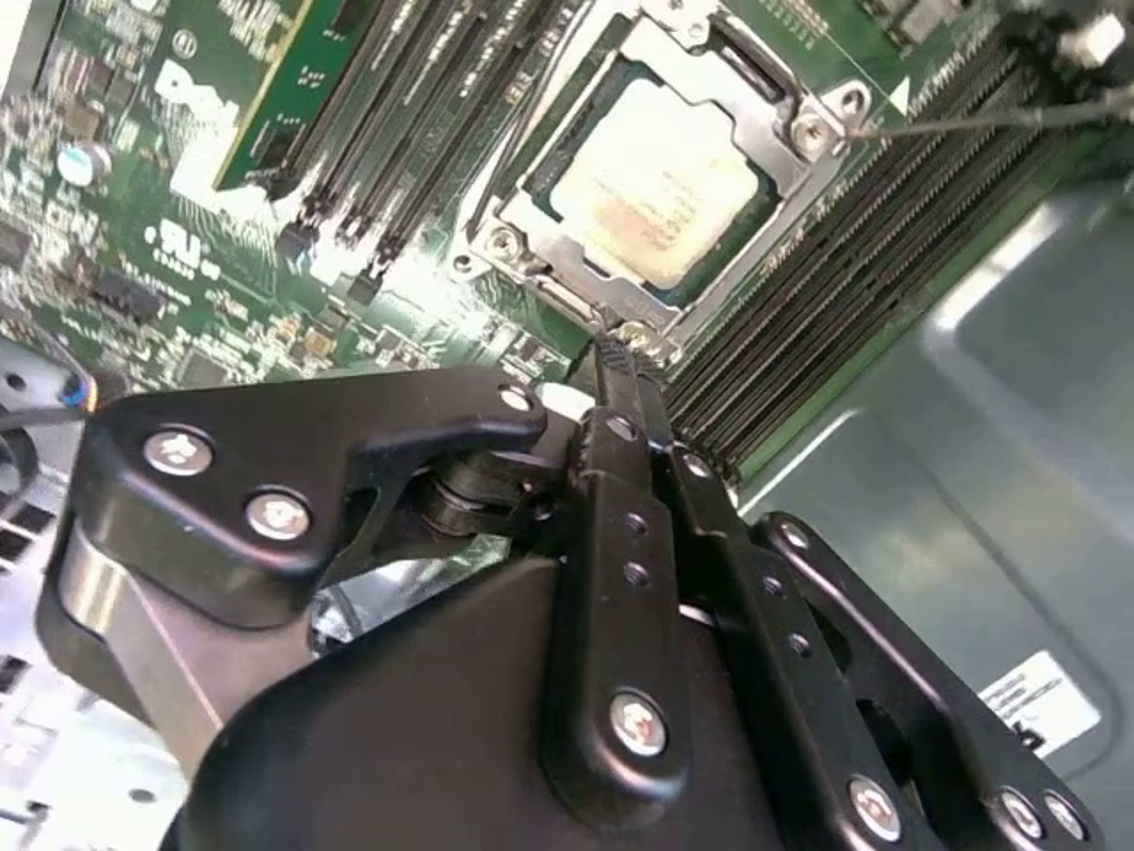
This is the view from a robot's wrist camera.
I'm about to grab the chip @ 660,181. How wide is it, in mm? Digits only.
43
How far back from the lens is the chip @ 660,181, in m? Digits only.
0.179
